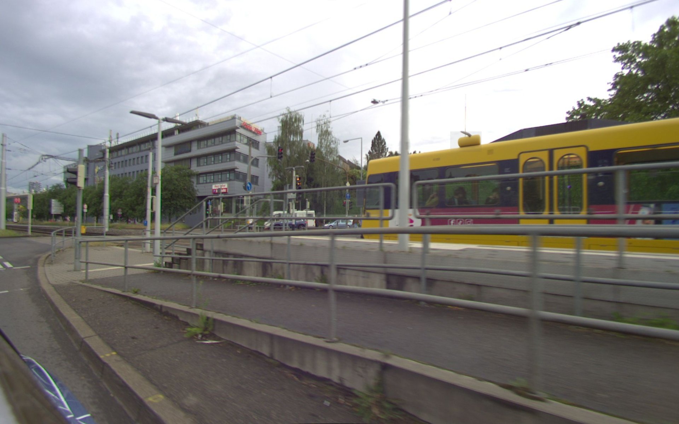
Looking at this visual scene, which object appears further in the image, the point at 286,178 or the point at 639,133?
the point at 286,178

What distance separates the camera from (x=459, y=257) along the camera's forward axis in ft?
13.0

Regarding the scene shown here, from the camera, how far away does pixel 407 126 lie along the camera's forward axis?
458cm

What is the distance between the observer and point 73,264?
35.9ft

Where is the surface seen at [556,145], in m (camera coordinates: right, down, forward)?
(5.24, -1.50, 8.35)

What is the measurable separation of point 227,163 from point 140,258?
5556 centimetres

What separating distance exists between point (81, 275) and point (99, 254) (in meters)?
5.20

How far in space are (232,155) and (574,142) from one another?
62.3 metres

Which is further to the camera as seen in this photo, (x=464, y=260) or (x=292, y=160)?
(x=292, y=160)

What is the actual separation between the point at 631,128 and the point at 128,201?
68.1 metres

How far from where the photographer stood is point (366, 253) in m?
4.81

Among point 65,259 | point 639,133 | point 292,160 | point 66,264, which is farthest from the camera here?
point 292,160

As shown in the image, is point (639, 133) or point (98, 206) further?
point (98, 206)

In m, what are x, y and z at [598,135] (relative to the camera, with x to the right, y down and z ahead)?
(5.84, -1.62, 7.80)

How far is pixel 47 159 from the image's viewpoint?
32807 millimetres

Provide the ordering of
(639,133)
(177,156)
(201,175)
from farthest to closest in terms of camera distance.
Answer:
(177,156)
(201,175)
(639,133)

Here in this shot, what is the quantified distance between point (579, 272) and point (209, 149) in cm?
7259

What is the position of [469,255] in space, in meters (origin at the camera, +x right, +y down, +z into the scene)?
(1.49, 0.48, 3.89)

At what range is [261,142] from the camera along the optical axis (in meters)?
73.5

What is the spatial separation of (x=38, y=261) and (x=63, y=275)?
12.9 ft

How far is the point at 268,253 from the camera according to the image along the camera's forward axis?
20.5 feet

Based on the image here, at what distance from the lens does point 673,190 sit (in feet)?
22.8

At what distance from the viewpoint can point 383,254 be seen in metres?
4.62
